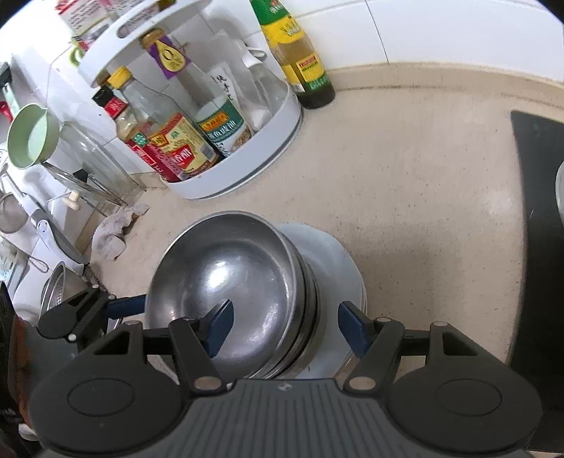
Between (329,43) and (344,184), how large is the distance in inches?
11.36

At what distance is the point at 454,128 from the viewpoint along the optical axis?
0.888 ft

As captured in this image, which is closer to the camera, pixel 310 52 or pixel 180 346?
pixel 180 346

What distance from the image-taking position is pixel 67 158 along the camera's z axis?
0.472 m

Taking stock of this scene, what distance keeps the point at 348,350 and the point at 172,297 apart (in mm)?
128

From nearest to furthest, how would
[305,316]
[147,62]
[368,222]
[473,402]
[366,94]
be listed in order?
[473,402] < [305,316] < [368,222] < [147,62] < [366,94]

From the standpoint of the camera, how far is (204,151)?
0.359m

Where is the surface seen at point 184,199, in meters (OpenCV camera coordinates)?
(-0.190, -0.085, 0.469)

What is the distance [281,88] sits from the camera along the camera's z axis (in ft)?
1.333

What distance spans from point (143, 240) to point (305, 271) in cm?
44.8

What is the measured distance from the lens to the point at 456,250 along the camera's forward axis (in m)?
0.204

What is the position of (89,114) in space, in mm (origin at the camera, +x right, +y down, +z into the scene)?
(-413, -276, 389)

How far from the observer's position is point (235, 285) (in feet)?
0.544

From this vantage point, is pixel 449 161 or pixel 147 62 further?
pixel 147 62

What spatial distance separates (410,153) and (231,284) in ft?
0.863

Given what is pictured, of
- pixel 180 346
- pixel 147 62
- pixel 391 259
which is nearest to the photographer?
pixel 180 346

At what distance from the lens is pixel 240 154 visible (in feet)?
1.160

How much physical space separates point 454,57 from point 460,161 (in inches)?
8.21

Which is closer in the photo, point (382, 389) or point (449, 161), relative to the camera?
point (382, 389)

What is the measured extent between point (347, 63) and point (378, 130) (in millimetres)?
179

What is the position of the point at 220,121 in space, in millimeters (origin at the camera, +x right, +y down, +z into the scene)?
(-90, -171, 329)

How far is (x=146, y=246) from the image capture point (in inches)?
17.89

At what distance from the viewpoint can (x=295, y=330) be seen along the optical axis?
12.2cm
